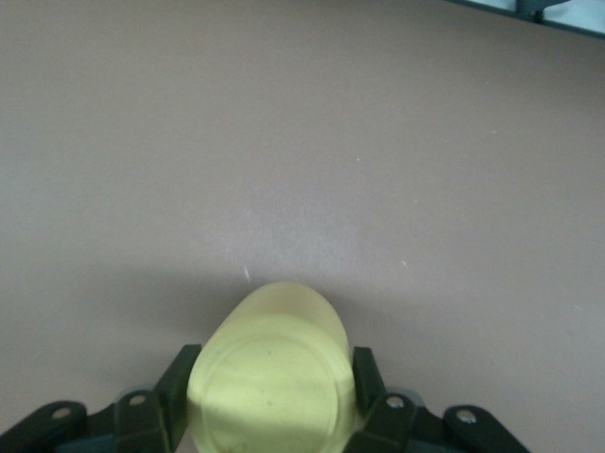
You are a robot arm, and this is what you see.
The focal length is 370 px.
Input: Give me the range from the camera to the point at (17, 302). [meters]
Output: 0.217 m
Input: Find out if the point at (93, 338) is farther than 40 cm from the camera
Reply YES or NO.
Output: NO
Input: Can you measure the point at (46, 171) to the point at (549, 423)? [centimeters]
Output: 33.7 cm
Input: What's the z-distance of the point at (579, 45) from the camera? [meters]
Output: 0.249 m
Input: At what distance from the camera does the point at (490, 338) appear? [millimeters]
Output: 221 mm
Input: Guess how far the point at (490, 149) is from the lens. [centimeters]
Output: 23.7 cm
